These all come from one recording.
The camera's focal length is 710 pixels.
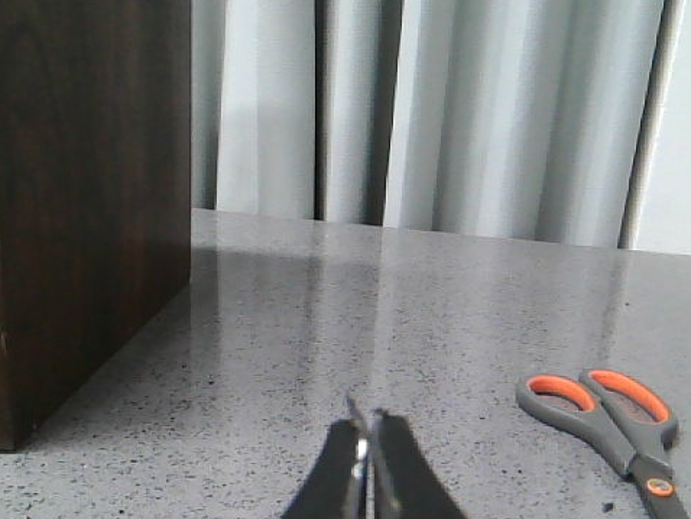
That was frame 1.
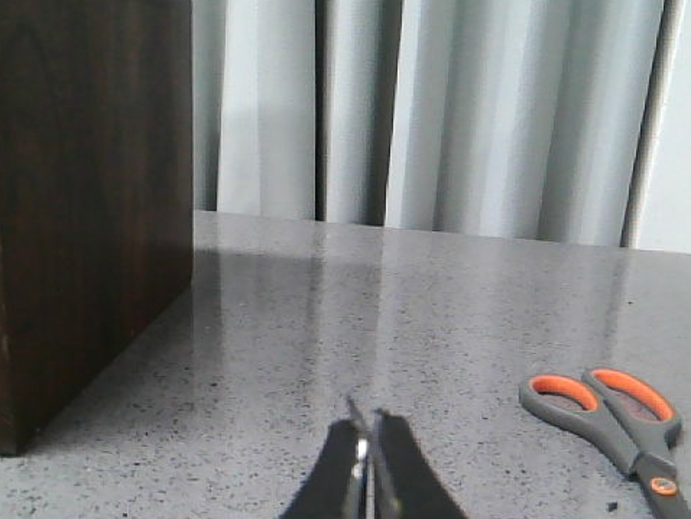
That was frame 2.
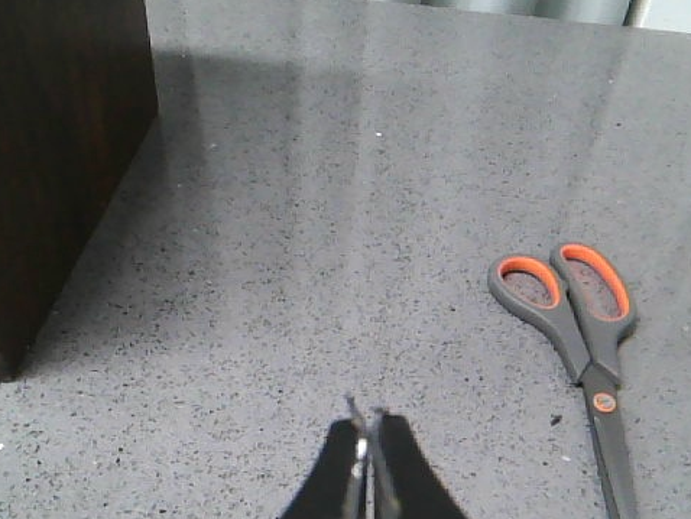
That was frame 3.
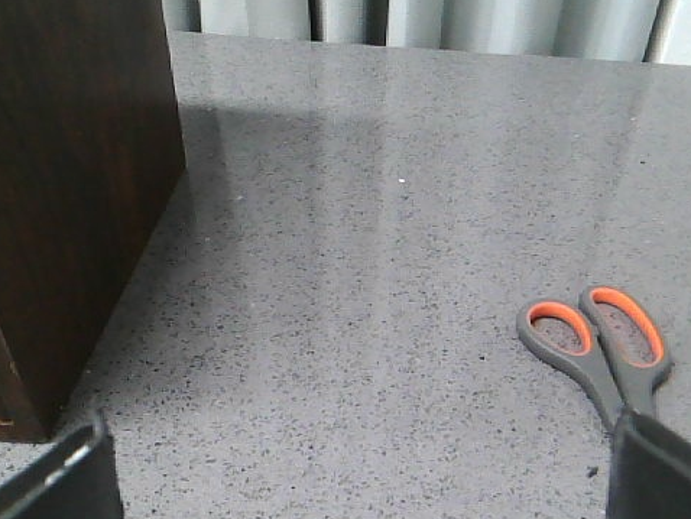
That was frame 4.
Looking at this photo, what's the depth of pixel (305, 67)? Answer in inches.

26.1

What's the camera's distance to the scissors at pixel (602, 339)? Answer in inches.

15.1

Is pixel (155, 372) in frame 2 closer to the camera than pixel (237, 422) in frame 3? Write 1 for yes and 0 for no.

0

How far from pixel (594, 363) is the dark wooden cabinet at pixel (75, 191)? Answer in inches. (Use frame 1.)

12.6

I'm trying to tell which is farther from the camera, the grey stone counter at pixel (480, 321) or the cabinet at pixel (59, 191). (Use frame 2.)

grey stone counter

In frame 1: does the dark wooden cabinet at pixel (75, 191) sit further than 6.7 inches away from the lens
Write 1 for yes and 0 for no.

1

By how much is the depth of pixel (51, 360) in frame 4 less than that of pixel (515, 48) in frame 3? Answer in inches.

11.9

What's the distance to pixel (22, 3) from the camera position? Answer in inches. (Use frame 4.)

11.4

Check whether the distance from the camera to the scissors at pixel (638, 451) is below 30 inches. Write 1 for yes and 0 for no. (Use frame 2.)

1

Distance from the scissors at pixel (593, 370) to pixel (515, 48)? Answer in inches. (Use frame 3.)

14.8

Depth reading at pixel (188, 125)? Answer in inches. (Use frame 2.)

19.8

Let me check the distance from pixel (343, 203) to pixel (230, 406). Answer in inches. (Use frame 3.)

6.6

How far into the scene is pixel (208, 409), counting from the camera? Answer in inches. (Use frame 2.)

14.1

